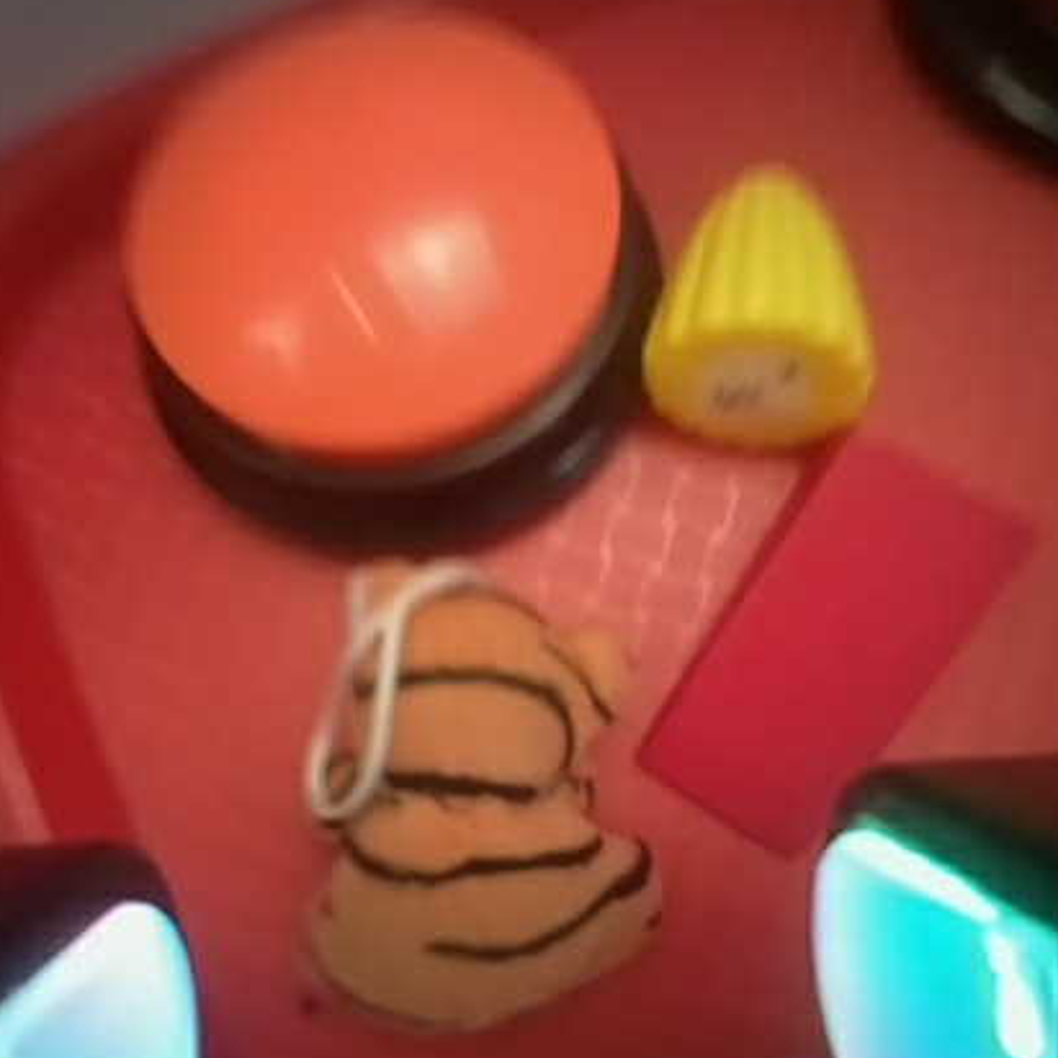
Suppose the orange button seen at (379, 238) and the yellow smiley toy swapped positions. From the camera's view, which side of the yellow smiley toy would the orange button seen at (379, 238) sit on, right or left?
A: right
B: left
A
In top-left-origin pixel coordinates, is the y of the red wedge block seen at (845, 639) minus the y of the yellow smiley toy positive or negative?
A: positive
B: negative
A
Suppose the picture is mirrored top-to-bottom. Is the orange button seen at (379, 238) then to the left or right of the yellow smiley toy?
A: right
B: left
B
